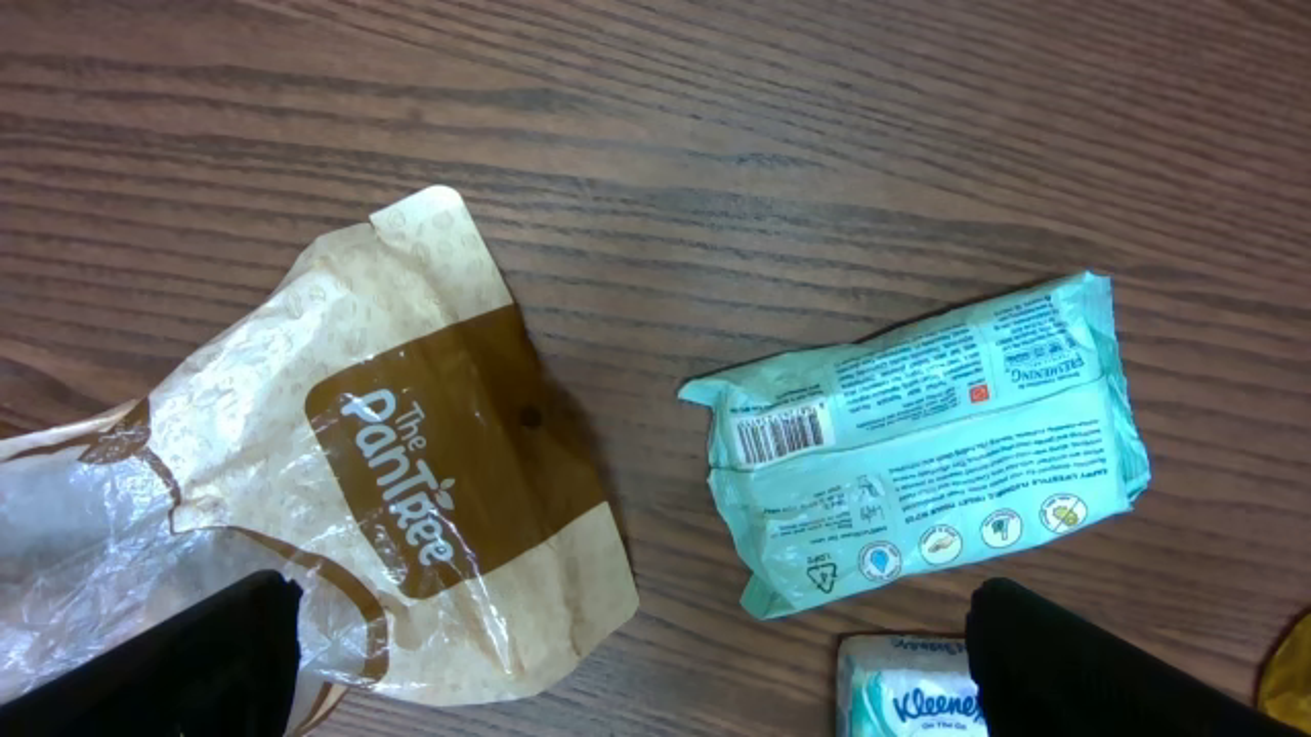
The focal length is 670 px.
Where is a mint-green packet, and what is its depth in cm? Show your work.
Pixel: (926, 447)
Edges: (718, 502), (1125, 391)
Span in the image = sqrt((1125 - 718)^2 + (502 - 391)^2) = 422 px
Actual span ≈ 12.2 cm
Depth = focal length * actual span / span in the image = 670 * 12.2 / 422 = 19.4 cm
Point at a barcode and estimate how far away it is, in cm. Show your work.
Pixel: (789, 430)
Edges: (740, 444), (830, 424)
Span in the image = sqrt((830 - 740)^2 + (444 - 424)^2) = 92 px
Actual span ≈ 2.7 cm
Depth = focal length * actual span / span in the image = 670 * 2.7 / 92 = 19.7 cm
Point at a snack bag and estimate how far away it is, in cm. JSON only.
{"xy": [353, 453], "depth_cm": 18.0}
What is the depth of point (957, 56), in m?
0.202
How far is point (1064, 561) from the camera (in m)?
0.222
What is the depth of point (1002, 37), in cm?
20.2
